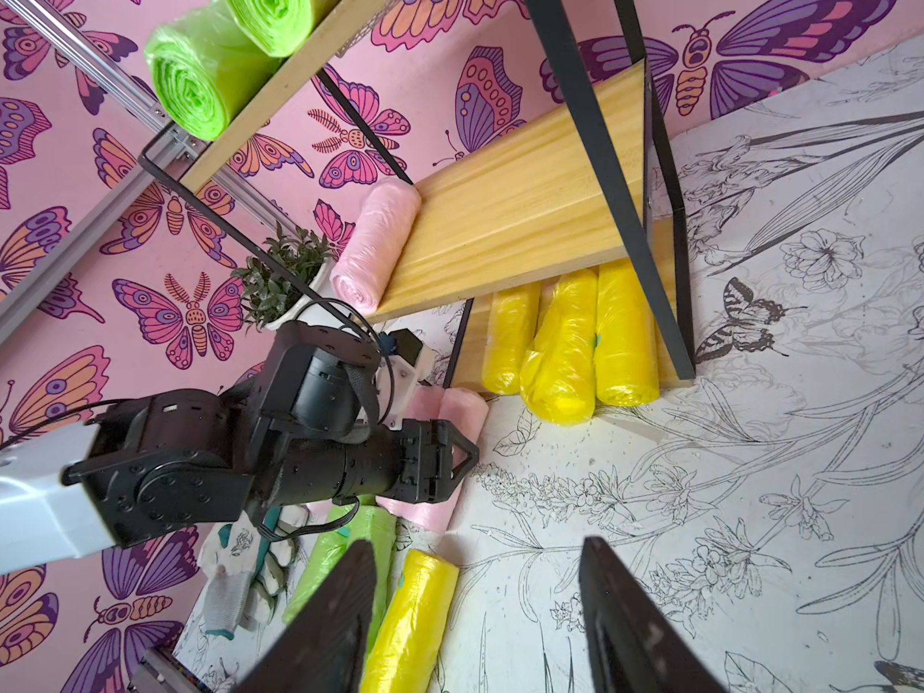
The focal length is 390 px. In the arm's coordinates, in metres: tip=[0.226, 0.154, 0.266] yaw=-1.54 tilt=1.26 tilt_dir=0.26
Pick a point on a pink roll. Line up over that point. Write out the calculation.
Pink roll: at (383, 227)
Where the gripper would land: (710, 656)
Gap right in the picture ≈ -0.139 m
Gap up in the picture ≈ 0.300 m
Picture right, in the arm's axes = (cos(yaw), sin(yaw)) = (cos(-1.54), sin(-1.54)) = (0.031, -1.000)
Picture up, in the arm's axes = (-sin(yaw), cos(yaw)) = (1.000, 0.031)
Move = gap right × picture right + gap up × picture up = -0.139 × (0.031, -1.000) + 0.300 × (1.000, 0.031) = (0.296, 0.148) m
Target = tip + move = (0.226, 0.154) + (0.296, 0.148) = (0.522, 0.302) m
Length of the move = √(0.296² + 0.148²) = 0.331 m
Lined up before moving (within 0.02 m)? 0.331 ≥ 0.02, so no
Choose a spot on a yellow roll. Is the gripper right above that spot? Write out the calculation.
Yellow roll: at (410, 639)
Where the gripper would land: (710, 656)
Gap right in the picture ≈ -0.221 m
Gap up in the picture ≈ 0.017 m
Picture right, in the arm's axes = (cos(yaw), sin(yaw)) = (cos(-1.54), sin(-1.54)) = (0.031, -1.000)
Picture up, in the arm's axes = (-sin(yaw), cos(yaw)) = (1.000, 0.031)
Move = gap right × picture right + gap up × picture up = -0.221 × (0.031, -1.000) + 0.017 × (1.000, 0.031) = (0.010, 0.222) m
Target = tip + move = (0.226, 0.154) + (0.010, 0.222) = (0.236, 0.376) m
Length of the move = √(0.010² + 0.222²) = 0.222 m
Lined up (within 0.02 m)? 0.222 ≥ 0.02, so no
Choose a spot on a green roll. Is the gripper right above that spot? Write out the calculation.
Green roll: at (209, 68)
Where the gripper would land: (710, 656)
Gap right in the picture ≈ -0.103 m
Gap up in the picture ≈ 0.227 m
Picture right, in the arm's axes = (cos(yaw), sin(yaw)) = (cos(-1.54), sin(-1.54)) = (0.031, -1.000)
Picture up, in the arm's axes = (-sin(yaw), cos(yaw)) = (1.000, 0.031)
Move = gap right × picture right + gap up × picture up = -0.103 × (0.031, -1.000) + 0.227 × (1.000, 0.031) = (0.224, 0.110) m
Target = tip + move = (0.226, 0.154) + (0.224, 0.110) = (0.450, 0.264) m
Length of the move = √(0.224² + 0.110²) = 0.250 m
Lined up (within 0.02 m)? 0.250 ≥ 0.02, so no
